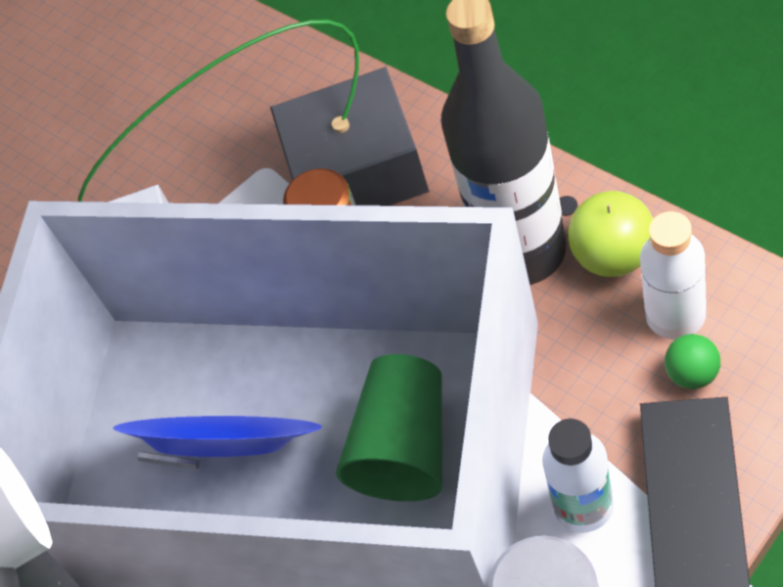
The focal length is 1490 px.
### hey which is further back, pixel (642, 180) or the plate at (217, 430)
Pixel (642, 180).

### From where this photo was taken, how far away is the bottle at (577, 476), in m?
The depth is 1.04 m.

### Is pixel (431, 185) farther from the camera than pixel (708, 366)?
yes

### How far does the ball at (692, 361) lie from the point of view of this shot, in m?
1.13 m.

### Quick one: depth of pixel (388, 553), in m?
About 0.97 m from the camera.

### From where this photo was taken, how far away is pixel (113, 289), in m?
About 1.24 m.

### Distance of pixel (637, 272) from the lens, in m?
The camera is 1.22 m from pixel (637, 272).

